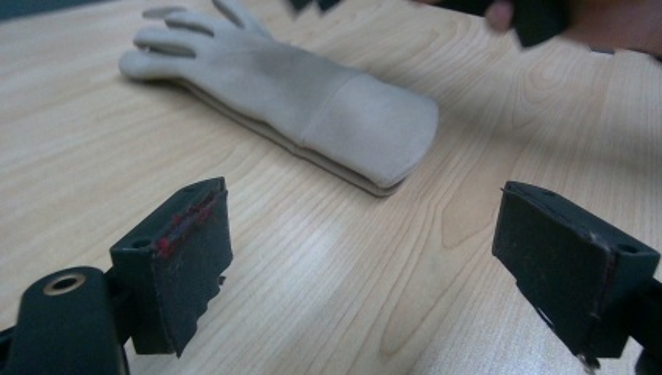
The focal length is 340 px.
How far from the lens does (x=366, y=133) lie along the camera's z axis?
182mm

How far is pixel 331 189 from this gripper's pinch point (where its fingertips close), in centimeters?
6.8

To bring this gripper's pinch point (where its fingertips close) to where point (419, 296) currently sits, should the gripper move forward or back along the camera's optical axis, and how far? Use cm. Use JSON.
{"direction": "forward", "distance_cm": 2.3}

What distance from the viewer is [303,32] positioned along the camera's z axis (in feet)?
1.163

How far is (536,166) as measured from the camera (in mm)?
202

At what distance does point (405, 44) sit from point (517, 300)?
0.277 metres

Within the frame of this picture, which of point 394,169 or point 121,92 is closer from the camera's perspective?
point 394,169

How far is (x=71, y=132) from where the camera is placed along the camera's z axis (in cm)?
20.9

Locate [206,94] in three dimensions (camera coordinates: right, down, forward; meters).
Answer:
(-0.086, -0.065, 0.236)

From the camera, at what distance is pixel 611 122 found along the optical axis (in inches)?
9.59

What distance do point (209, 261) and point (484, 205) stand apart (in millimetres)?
143

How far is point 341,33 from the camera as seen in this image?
356 millimetres

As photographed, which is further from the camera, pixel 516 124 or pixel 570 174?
pixel 516 124

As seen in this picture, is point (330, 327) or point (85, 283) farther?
point (330, 327)

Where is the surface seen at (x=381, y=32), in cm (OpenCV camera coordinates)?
(5.6, -16.7, 36.2)

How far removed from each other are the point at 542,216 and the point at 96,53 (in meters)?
0.360

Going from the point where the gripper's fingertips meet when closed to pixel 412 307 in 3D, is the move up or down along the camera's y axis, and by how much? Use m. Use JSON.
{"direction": "down", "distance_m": 0.040}

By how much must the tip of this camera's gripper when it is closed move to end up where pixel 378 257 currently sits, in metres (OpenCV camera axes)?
(0.011, 0.024, 0.036)

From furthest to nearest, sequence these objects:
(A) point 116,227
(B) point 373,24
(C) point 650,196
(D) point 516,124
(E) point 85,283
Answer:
(B) point 373,24, (D) point 516,124, (C) point 650,196, (A) point 116,227, (E) point 85,283

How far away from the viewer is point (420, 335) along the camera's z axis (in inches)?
4.86

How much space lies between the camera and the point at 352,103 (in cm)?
18.9

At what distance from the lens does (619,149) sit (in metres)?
0.218

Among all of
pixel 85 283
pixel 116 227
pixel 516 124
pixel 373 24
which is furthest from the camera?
pixel 373 24

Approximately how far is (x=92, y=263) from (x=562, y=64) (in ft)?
1.292

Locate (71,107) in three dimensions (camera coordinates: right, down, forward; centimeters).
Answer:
(-17.8, -5.5, 23.1)

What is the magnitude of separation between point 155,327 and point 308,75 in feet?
0.561

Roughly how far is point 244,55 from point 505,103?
0.197 metres
